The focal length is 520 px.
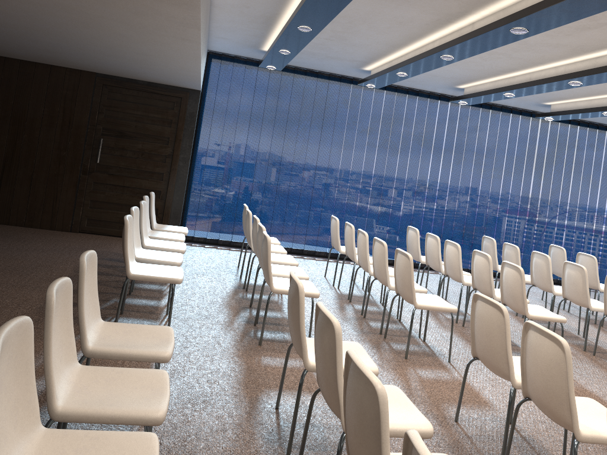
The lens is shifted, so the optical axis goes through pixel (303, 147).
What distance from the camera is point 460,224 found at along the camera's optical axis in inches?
368

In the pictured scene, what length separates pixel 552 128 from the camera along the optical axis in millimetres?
9708

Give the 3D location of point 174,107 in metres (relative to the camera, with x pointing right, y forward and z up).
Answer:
(-2.03, 8.19, 0.63)

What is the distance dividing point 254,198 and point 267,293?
277 centimetres

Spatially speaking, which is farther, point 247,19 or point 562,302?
point 562,302

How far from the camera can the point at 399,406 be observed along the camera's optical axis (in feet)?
8.22

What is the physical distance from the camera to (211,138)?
27.8 ft

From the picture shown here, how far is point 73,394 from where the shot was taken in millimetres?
2155

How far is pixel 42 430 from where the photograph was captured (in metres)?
1.82

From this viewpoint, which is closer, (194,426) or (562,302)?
(194,426)

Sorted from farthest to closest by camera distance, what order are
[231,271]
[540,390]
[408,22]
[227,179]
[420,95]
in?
[420,95], [227,179], [231,271], [408,22], [540,390]

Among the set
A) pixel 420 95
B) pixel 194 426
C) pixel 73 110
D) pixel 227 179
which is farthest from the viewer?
pixel 420 95

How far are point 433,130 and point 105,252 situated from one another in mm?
5733

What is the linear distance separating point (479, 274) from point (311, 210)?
12.1 ft

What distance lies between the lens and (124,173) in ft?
26.5

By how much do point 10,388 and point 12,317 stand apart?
2.82m

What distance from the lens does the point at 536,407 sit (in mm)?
3880

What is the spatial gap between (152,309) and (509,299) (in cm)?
341

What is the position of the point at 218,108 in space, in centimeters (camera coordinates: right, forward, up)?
(-139, 852, 63)

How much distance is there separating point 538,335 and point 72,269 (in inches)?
193

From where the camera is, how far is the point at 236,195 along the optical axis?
8.59 metres

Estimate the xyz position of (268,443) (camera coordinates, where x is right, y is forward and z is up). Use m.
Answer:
(-0.19, 2.85, -1.62)

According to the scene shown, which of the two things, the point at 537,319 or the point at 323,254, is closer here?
the point at 537,319
